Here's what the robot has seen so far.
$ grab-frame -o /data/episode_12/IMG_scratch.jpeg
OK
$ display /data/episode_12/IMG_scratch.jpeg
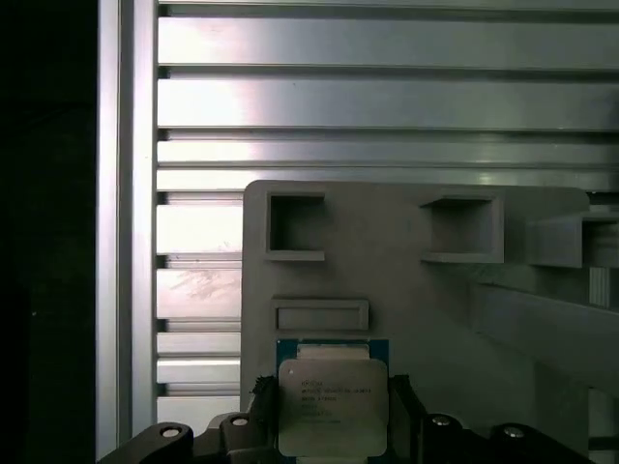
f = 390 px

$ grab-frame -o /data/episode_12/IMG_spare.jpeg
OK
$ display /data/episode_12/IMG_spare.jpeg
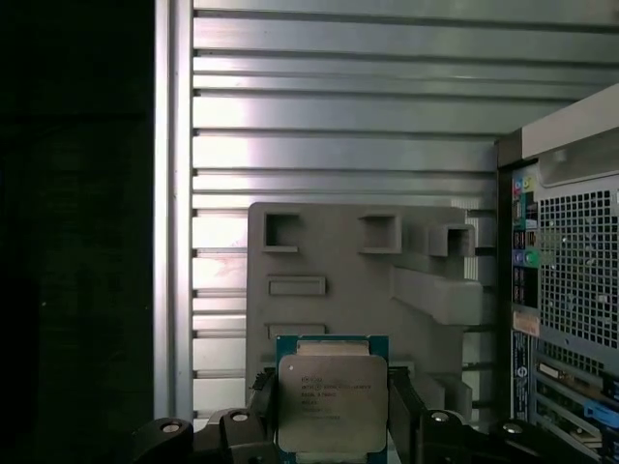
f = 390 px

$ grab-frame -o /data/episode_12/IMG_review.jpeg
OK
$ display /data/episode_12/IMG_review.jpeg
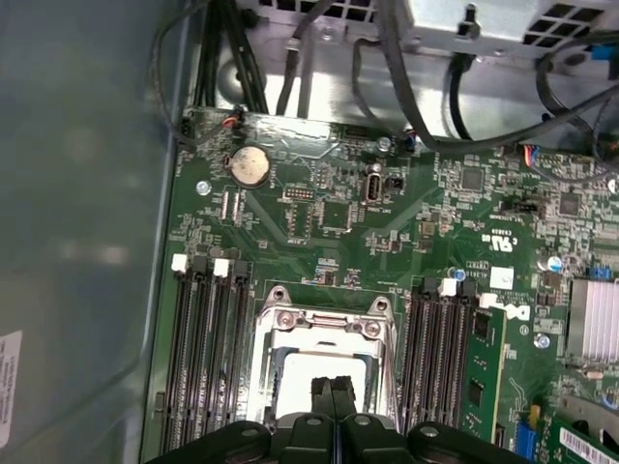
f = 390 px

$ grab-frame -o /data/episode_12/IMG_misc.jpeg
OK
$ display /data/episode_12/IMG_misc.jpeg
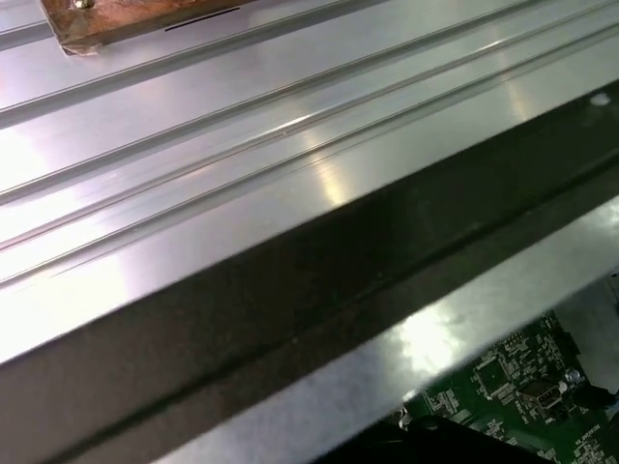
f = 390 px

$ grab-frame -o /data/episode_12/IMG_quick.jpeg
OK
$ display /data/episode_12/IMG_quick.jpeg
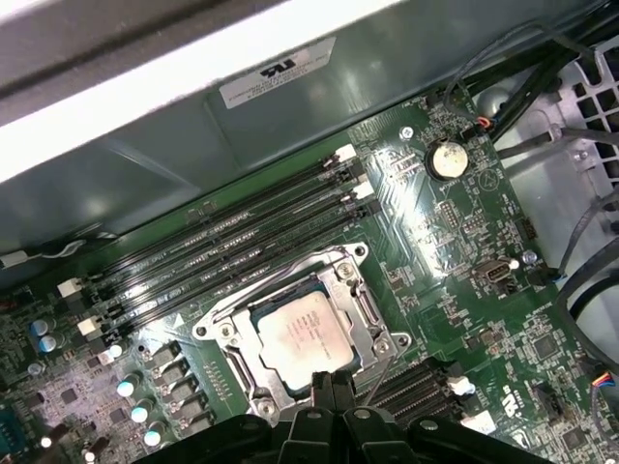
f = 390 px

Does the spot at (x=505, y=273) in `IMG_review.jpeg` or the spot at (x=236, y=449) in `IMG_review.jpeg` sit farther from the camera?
The spot at (x=505, y=273) in `IMG_review.jpeg`
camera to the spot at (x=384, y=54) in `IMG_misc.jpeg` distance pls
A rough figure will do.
242 mm
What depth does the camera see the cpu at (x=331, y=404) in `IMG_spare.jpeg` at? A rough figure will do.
148 mm
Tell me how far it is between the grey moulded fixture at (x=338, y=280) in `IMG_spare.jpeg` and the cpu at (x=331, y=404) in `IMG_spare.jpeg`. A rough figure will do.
233 mm
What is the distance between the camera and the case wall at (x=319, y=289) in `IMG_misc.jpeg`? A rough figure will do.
33 mm
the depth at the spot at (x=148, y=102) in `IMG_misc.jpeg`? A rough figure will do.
209 mm
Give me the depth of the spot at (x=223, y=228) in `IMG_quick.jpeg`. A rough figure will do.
202 mm
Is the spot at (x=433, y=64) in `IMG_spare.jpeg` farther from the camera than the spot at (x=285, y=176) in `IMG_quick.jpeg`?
Yep
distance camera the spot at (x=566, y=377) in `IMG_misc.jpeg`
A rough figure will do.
206 mm
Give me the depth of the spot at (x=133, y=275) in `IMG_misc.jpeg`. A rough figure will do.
191 mm
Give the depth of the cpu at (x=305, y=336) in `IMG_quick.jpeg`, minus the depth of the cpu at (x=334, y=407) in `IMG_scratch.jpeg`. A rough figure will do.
53 mm
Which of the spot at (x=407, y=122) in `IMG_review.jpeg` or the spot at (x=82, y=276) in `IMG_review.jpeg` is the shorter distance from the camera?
The spot at (x=82, y=276) in `IMG_review.jpeg`
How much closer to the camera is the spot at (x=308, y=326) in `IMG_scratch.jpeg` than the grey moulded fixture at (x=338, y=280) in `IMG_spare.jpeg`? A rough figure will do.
158 mm
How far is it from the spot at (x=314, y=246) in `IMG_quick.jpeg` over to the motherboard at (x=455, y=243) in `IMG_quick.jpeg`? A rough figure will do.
81 mm
